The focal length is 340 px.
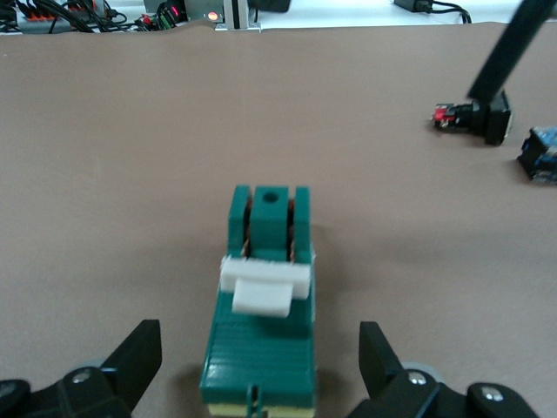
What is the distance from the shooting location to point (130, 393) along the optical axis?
12.1 centimetres

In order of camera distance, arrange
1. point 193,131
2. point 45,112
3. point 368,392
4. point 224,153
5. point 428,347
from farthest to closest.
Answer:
point 45,112 > point 193,131 > point 224,153 > point 428,347 > point 368,392

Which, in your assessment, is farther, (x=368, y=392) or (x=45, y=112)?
(x=45, y=112)

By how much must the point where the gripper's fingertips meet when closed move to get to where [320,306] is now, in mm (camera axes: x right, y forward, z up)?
(31, 16, 12)

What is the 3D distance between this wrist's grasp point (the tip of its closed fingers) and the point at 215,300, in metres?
0.035

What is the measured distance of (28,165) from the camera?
0.942ft

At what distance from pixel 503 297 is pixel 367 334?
0.322 feet

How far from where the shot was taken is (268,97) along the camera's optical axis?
1.259 feet

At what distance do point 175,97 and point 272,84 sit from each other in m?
0.118

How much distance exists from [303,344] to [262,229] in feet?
0.186

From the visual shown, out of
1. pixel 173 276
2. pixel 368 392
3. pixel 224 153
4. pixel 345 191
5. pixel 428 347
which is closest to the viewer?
pixel 368 392

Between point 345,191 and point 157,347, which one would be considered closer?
point 157,347

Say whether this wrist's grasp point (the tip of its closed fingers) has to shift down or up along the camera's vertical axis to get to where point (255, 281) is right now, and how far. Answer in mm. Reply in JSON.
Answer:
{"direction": "up", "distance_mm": 34}

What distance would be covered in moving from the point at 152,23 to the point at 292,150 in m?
0.568

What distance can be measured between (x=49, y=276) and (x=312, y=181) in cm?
18.5

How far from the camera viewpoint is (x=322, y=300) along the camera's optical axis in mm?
183

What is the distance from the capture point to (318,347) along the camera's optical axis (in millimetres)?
163

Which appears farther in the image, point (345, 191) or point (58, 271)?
point (345, 191)

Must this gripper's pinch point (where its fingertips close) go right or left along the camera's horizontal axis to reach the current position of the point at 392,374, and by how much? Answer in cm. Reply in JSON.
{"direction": "right", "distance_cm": 4.7}

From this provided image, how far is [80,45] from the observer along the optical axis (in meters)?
0.553

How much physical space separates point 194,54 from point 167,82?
0.112 metres

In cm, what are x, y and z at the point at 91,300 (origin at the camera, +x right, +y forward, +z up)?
(-10.5, 18.5, -4.9)

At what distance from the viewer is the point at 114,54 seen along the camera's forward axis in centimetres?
51.4

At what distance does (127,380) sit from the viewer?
11.9cm

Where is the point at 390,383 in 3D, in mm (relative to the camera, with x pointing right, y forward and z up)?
(34, 104, -53)

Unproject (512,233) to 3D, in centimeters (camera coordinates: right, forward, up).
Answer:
(15.1, 21.8, -1.4)

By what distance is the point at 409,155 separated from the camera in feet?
0.950
